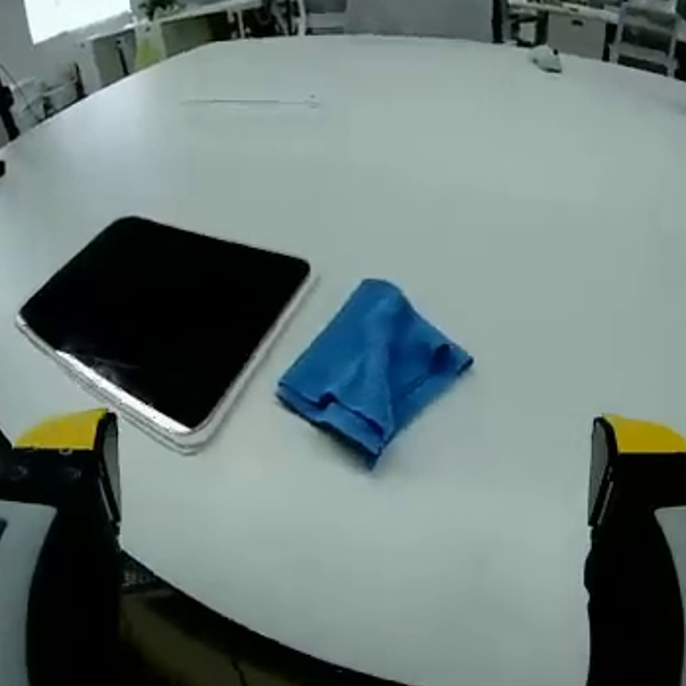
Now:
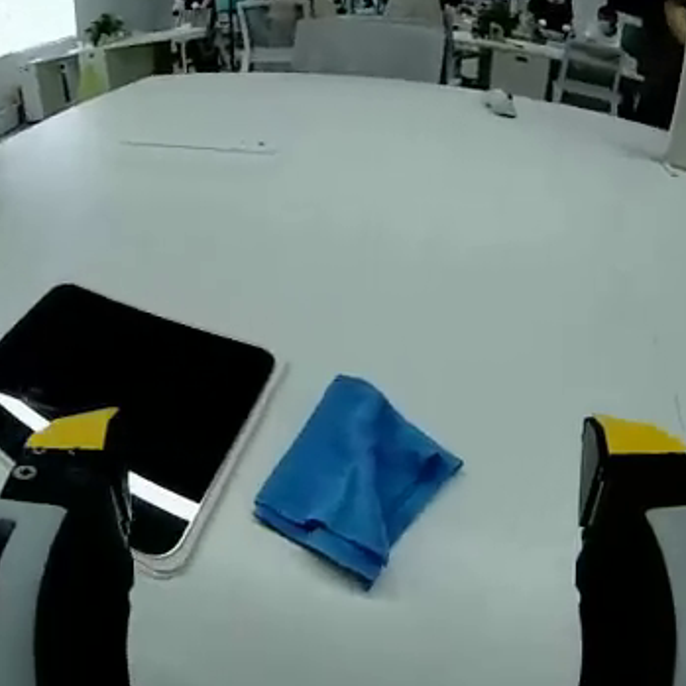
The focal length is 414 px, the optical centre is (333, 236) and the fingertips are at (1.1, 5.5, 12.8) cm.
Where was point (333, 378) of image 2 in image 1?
[360, 282]
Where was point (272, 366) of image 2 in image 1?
[306, 274]
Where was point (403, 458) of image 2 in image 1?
[415, 349]
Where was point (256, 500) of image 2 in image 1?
[280, 381]
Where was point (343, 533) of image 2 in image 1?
[351, 405]
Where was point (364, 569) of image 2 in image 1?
[368, 441]
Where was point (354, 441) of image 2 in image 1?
[372, 334]
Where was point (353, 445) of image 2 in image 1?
[371, 338]
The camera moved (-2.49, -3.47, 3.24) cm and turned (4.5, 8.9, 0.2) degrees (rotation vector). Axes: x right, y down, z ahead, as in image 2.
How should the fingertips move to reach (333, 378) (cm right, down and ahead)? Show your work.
In image 1: (360, 282)
Lens distortion: too large to triangulate
Depth by eye ≈ 24.6 cm
Right of the camera ≈ 0.0 cm
Down from the camera ≈ 8.8 cm
From the fingertips = (right, down, depth) − fingertips = (0.0, 8.8, 24.6) − (1.1, 5.5, 12.8) = (-1.1, 3.3, 11.8) cm
Between the fingers? no
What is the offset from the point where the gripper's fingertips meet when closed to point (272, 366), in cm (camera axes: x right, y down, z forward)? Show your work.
In image 1: (306, 274)
Lens distortion: too large to triangulate
Depth by eye ≈ 25.9 cm
Right of the camera ≈ -4.0 cm
Down from the camera ≈ 8.5 cm
From the fingertips = (right, down, depth) − fingertips = (-4.0, 8.5, 25.9) − (1.1, 5.5, 12.8) = (-5.1, 3.0, 13.1) cm
Between the fingers? no
